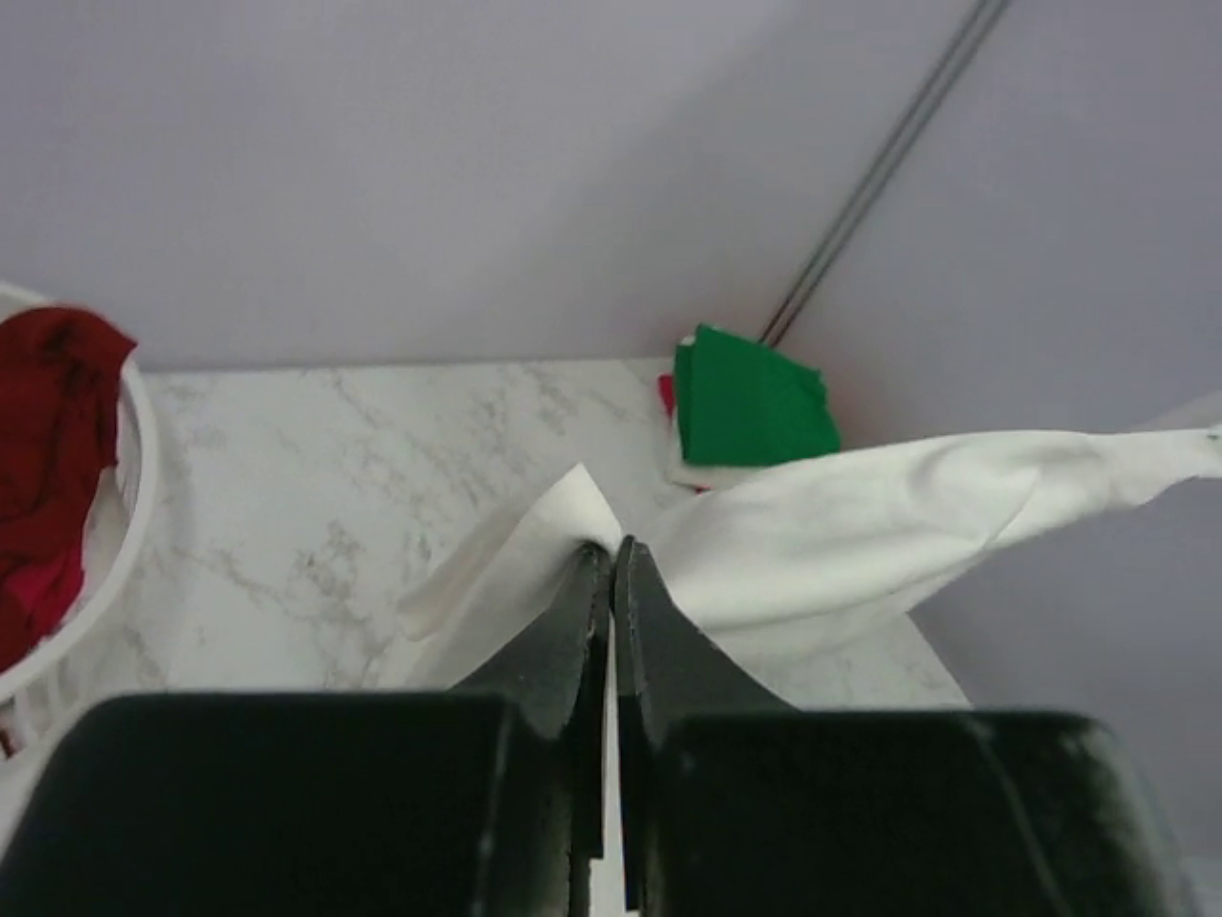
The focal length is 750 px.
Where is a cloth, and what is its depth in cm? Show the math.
Pixel: (62, 354)
Edge pixels: (66, 306), (66, 610)
Size in the image = 610 - 306 = 304 px
Real size ≈ 24.3 cm
Depth = focal length * real size / size in the image = 750 * 24.3 / 304 = 60.0 cm
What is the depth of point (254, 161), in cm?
67.0
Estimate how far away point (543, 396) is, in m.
1.00
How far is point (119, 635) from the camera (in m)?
0.61
